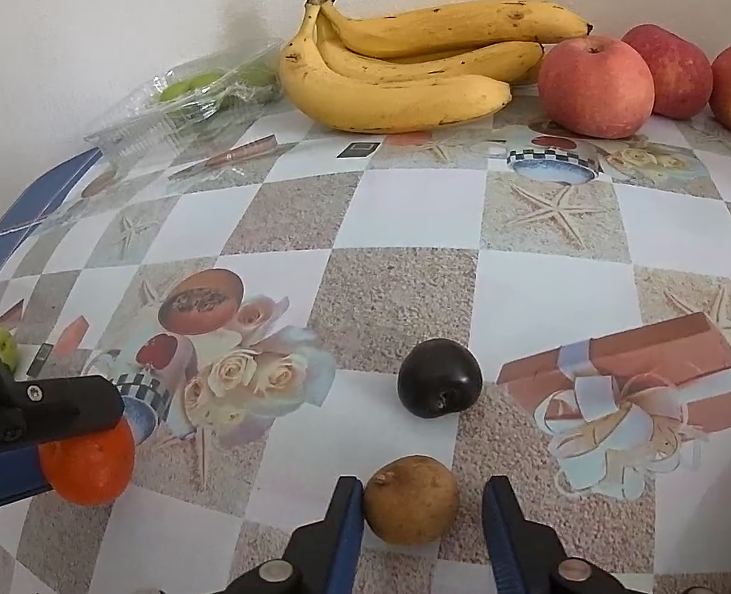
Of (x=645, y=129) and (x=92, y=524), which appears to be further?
(x=645, y=129)

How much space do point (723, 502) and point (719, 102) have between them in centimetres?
29.2

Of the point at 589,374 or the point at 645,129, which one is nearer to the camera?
the point at 589,374

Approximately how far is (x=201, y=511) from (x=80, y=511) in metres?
0.07

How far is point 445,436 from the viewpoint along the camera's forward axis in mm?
133

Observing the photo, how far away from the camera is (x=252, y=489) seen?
0.14 metres

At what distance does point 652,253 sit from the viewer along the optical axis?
160 millimetres

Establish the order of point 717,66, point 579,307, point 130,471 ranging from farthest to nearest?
point 717,66 > point 579,307 > point 130,471

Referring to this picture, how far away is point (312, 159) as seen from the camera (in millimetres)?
268

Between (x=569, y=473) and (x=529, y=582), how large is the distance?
5.9cm

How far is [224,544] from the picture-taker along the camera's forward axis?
12.5cm

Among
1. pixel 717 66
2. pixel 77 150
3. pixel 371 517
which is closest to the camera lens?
pixel 371 517

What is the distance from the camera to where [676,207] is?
17.6 centimetres

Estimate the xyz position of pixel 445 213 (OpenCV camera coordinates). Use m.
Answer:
(0.036, -0.040, 0.201)

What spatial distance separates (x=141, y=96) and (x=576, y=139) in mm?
436

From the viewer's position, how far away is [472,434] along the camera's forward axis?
0.13 metres

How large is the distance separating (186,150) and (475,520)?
374 millimetres

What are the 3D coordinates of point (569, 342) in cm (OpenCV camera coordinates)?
(7.2, 1.5, 14.3)

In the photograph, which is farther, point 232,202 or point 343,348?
point 232,202

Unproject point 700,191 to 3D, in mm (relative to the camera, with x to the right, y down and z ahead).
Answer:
(176, -67, 182)

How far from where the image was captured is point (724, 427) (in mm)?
106

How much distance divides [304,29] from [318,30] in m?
0.01

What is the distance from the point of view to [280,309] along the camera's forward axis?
188 mm
